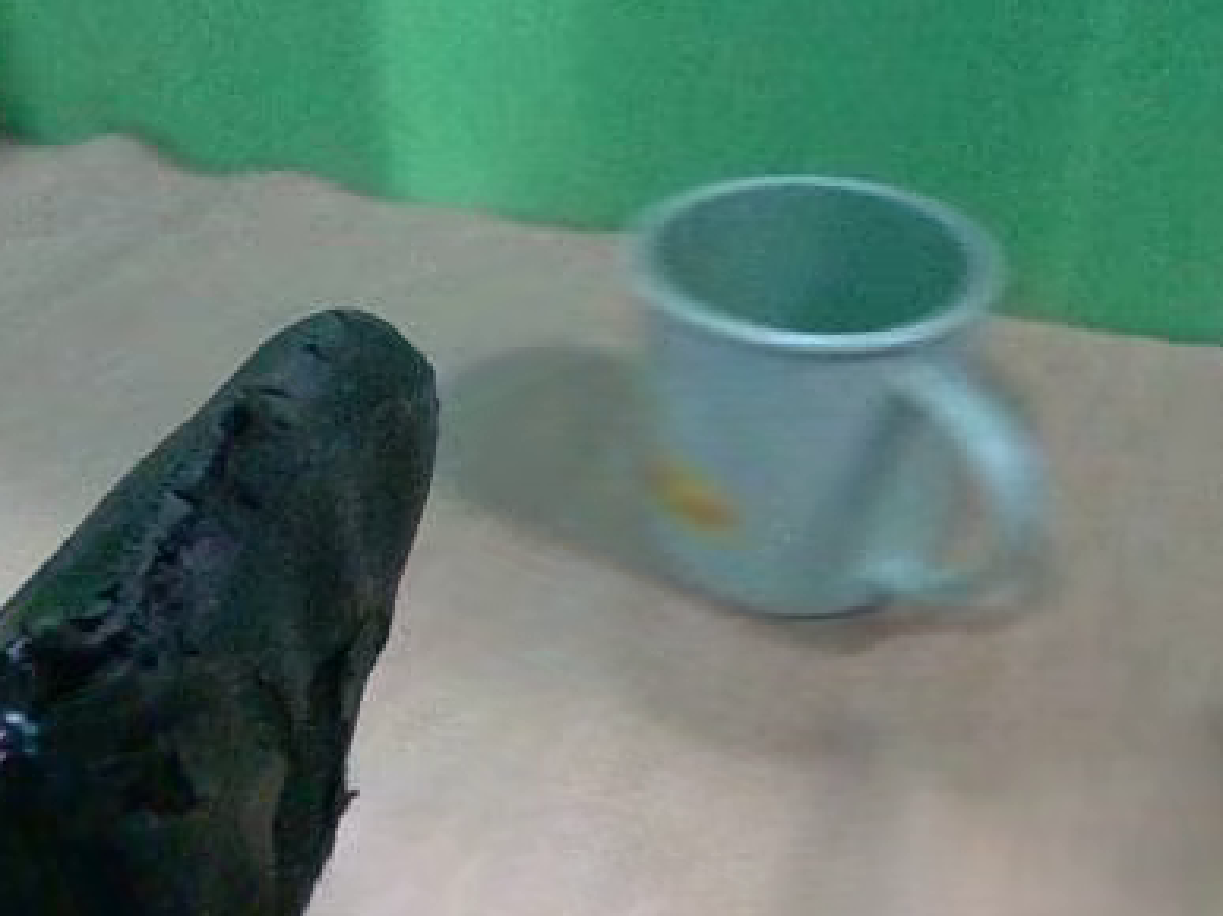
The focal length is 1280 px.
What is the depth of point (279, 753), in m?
0.072
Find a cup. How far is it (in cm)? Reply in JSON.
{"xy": [810, 396], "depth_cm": 25.4}
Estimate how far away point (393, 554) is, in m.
0.091
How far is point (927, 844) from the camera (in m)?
0.249
